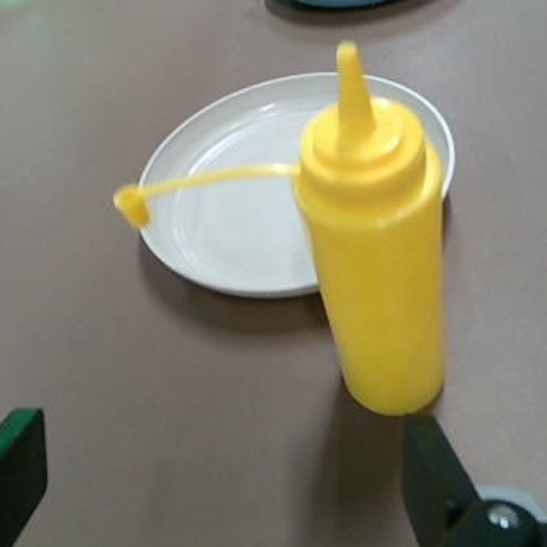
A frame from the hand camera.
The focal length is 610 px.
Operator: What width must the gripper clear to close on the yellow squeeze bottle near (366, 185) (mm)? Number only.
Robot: 43
